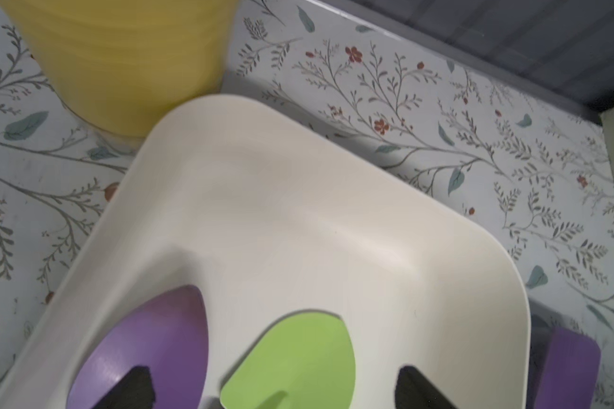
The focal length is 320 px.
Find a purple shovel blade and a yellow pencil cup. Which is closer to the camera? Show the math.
Purple shovel blade: pixel (567, 384), depth: about 27.0 cm
Yellow pencil cup: pixel (123, 31), depth: about 11.6 cm
Depths: 11.6 < 27.0
Closer: yellow pencil cup
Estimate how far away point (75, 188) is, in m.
0.223
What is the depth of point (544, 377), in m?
0.270
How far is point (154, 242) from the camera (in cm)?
22.5
